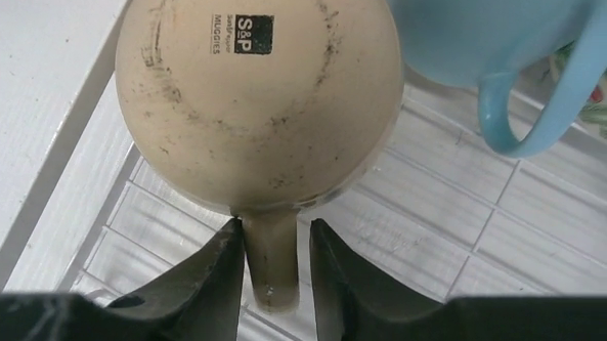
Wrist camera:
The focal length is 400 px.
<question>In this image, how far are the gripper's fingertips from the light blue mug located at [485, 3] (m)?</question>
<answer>0.102 metres</answer>
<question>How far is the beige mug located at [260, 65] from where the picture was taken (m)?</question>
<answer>0.111 metres</answer>
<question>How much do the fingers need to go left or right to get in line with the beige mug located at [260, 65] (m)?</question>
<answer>0.004 metres left</answer>
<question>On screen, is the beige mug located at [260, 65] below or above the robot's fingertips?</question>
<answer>above</answer>
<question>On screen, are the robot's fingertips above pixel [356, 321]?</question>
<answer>yes</answer>
